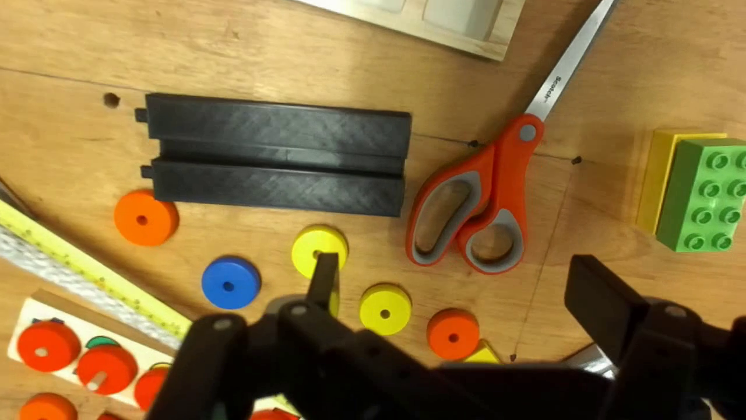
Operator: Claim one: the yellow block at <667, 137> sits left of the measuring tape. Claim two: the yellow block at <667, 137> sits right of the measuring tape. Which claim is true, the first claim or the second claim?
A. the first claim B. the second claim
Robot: B. the second claim
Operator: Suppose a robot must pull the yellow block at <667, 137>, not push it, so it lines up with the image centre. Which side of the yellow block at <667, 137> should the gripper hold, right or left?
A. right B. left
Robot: B. left
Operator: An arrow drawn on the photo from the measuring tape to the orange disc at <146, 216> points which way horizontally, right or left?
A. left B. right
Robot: B. right
